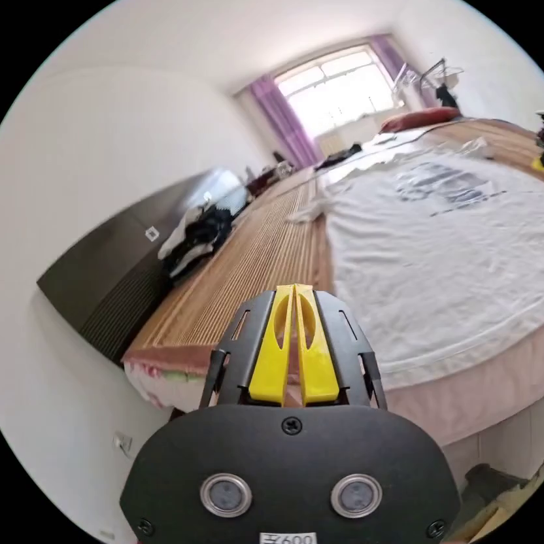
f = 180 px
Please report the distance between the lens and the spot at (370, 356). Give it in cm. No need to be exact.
Approx. 7 cm
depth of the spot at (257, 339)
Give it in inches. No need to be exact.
Approx. 3 in
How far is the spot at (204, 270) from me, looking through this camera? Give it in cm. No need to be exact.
Approx. 81 cm
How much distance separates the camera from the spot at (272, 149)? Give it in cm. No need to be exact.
Approx. 351 cm
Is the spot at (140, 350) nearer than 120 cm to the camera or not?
Yes
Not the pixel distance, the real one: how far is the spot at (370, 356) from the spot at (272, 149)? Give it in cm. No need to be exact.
Approx. 434 cm
